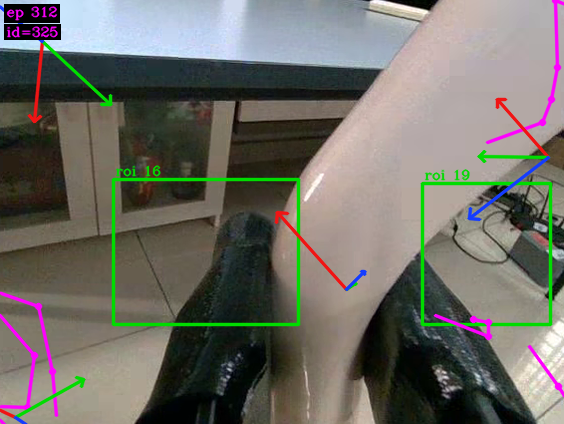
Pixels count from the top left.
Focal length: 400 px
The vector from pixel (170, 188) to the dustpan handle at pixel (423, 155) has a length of 101.5 centimetres.
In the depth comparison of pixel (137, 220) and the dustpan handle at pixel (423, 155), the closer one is the dustpan handle at pixel (423, 155).
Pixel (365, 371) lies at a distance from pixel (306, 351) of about 1.1 centimetres.
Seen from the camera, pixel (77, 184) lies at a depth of 87.8 centimetres.
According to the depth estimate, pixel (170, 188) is 102.4 centimetres from the camera.
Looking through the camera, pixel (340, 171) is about 6.1 centimetres away.
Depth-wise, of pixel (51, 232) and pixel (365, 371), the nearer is pixel (365, 371).
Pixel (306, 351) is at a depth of 7.1 centimetres.
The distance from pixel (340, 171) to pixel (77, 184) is 94.0 centimetres.
